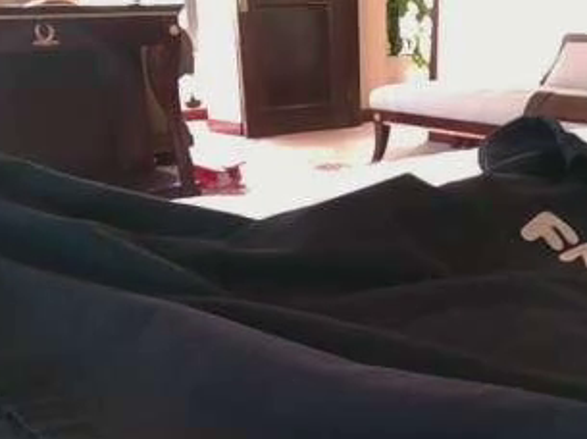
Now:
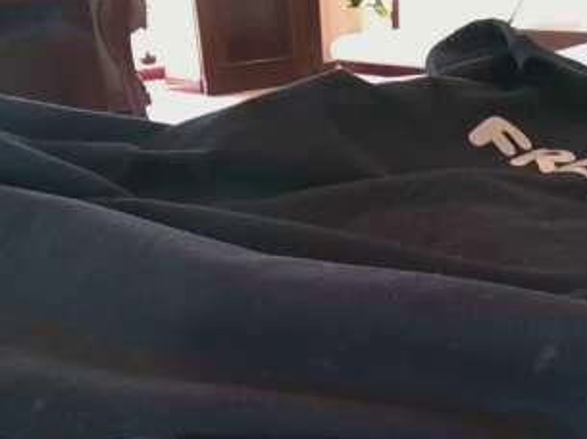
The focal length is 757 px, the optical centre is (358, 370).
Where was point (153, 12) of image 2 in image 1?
[199, 57]
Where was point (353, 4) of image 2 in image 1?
[392, 53]
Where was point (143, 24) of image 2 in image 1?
[190, 69]
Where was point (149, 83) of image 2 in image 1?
[192, 124]
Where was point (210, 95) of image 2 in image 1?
[250, 138]
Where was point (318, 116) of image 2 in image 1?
[388, 218]
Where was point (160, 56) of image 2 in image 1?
[204, 99]
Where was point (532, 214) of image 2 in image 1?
[582, 318]
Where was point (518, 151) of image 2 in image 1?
[566, 245]
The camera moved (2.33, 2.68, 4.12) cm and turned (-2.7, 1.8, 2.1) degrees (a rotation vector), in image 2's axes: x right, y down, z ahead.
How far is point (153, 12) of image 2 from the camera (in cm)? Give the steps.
In image 1: (199, 57)
Lens distortion: small
Without the rotation = (199, 57) rotated by (2.7, -1.8, -2.1) degrees = (158, 19)
Shift in y = 19 - 12 = 7 px, too small to triangulate
Depth ≈ 481.7 cm
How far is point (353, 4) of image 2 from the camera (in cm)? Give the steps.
In image 1: (392, 53)
Lens distortion: small
Without the rotation = (392, 53) rotated by (2.7, -1.8, -2.1) degrees = (356, 10)
Shift in y = 10 - 4 = 6 px, too small to triangulate
Depth ≈ 535.7 cm
